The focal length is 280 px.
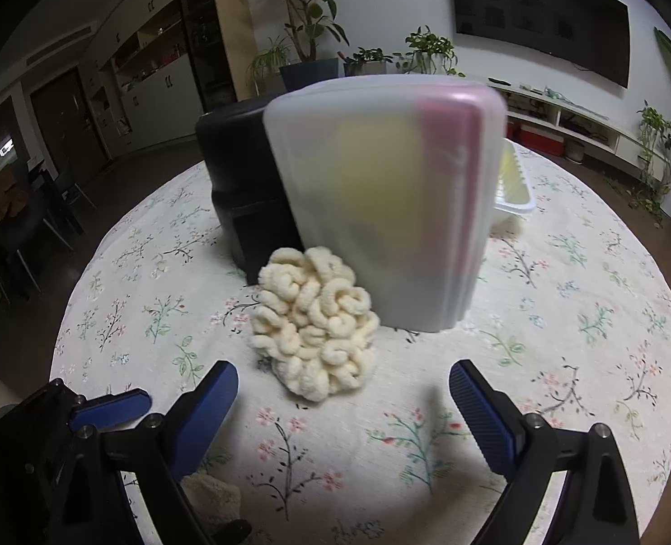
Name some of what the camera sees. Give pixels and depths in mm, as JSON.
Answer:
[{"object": "cream curly knitted puff", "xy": [316, 323], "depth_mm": 122}, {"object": "frosted plastic container", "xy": [387, 198], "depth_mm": 105}, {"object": "white tray", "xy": [513, 189], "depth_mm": 221}]

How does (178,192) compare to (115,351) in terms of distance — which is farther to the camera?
(178,192)

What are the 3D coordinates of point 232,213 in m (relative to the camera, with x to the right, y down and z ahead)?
(-0.064, -0.037, 0.161)

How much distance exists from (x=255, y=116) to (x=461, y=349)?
172 mm

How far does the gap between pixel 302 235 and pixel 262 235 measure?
0.039 metres

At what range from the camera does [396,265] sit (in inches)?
4.92

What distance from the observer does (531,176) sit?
26.5 centimetres

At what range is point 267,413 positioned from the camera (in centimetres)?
12.9

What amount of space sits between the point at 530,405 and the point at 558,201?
9.47 inches

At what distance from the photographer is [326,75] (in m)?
1.575

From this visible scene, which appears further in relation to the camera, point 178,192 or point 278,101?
point 178,192

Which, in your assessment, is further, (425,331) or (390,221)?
(425,331)

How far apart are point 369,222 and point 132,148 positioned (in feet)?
14.475

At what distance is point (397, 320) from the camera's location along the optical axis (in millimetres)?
151

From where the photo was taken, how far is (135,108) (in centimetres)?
236.7

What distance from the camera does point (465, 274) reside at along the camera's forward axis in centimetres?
12.3

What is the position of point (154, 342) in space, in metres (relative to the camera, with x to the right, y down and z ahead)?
(-0.133, 0.050, 0.167)

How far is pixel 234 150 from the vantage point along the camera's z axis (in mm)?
140
